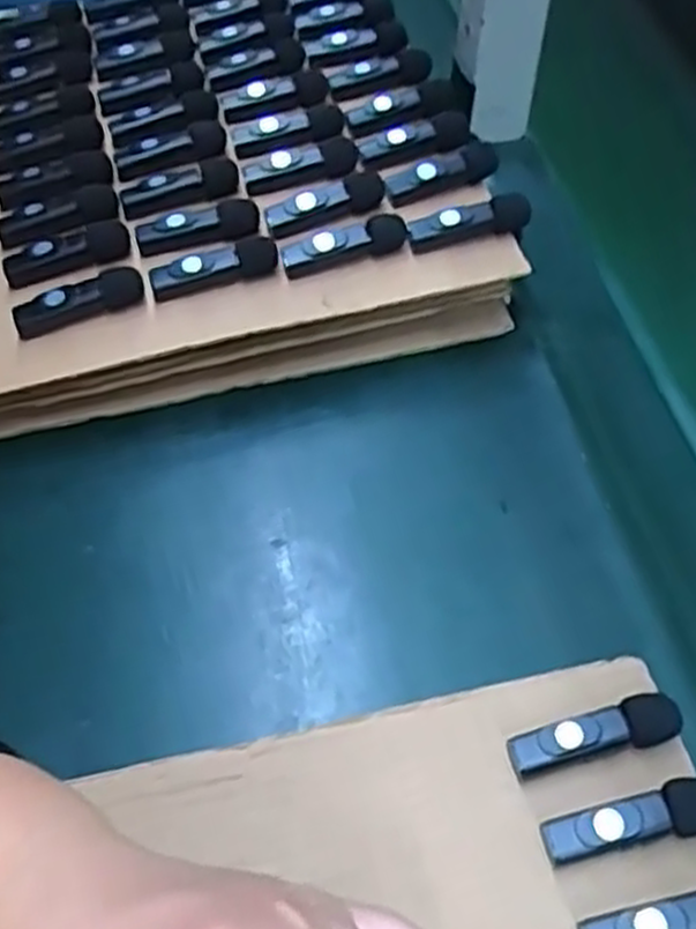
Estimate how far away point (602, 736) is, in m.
0.330
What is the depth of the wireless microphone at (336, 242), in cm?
45.3
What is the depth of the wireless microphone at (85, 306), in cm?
44.5
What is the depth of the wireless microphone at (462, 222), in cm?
45.9
